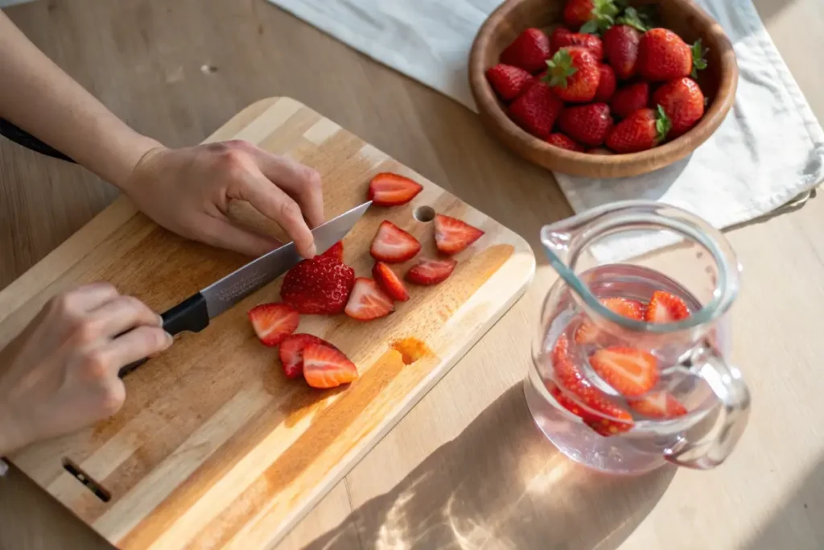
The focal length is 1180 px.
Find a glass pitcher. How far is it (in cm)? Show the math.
Pixel: (638, 341)
Endpoints: (632, 200), (643, 470)
Size in the image = sqrt((643 - 632)**2 + (470 - 200)**2) = 270 px
Physical size ~ 15.9 cm
Distance from the camera = focal length * physical size / size in the image = 1180 * 15.9 / 270 = 69.5 cm
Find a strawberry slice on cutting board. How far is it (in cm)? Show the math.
Pixel: (392, 190)
Endpoints: (369, 191), (422, 188)
Size in the image = sqrt((422 - 369)**2 + (191 - 188)**2) = 53 px
Physical size ~ 3.8 cm
Distance from the camera = focal length * physical size / size in the image = 1180 * 3.8 / 53 = 84.6 cm
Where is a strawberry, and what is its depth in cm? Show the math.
Pixel: (667, 56)
Endpoints: (638, 51), (706, 62)
Size in the image = sqrt((706 - 638)**2 + (62 - 51)**2) = 69 px
Physical size ~ 5.0 cm
Distance from the camera = focal length * physical size / size in the image = 1180 * 5.0 / 69 = 85.5 cm
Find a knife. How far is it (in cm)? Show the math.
Pixel: (247, 279)
Endpoints: (118, 374), (371, 203)
Size in the image = sqrt((371 - 118)**2 + (374 - 203)**2) = 305 px
Physical size ~ 20.2 cm
Distance from the camera = focal length * physical size / size in the image = 1180 * 20.2 / 305 = 78.2 cm
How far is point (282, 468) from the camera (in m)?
0.731
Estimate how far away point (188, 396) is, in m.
0.755
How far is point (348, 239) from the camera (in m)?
0.826
